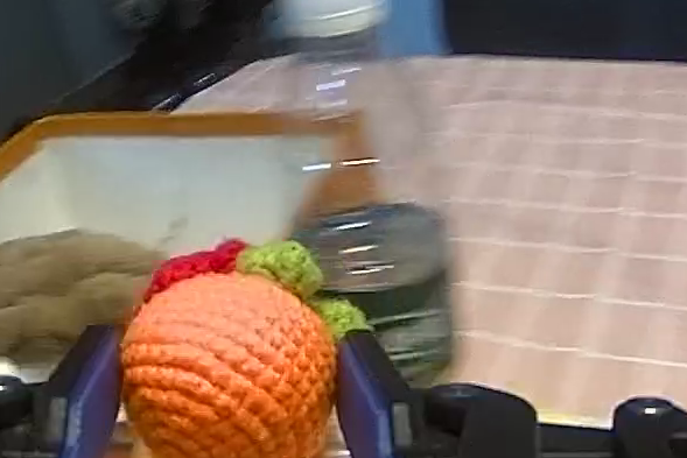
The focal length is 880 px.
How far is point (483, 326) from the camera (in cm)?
44.5
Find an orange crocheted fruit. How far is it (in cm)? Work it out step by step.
Location: (229, 367)
Edge pixels: (124, 380), (334, 380)
Span in the image = 334 - 124 = 210 px
Real span ~ 3.2 cm
Distance from the camera = focal length * real span / span in the image = 880 * 3.2 / 210 = 13.4 cm
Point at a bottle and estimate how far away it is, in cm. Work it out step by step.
Location: (371, 226)
Edge pixels: (315, 177), (437, 165)
Span in the image = sqrt((437 - 315)**2 + (177 - 165)**2) = 123 px
Real span ~ 4.3 cm
Distance from the camera = focal length * real span / span in the image = 880 * 4.3 / 123 = 30.8 cm
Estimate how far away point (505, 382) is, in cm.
40.3
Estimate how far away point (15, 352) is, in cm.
36.2
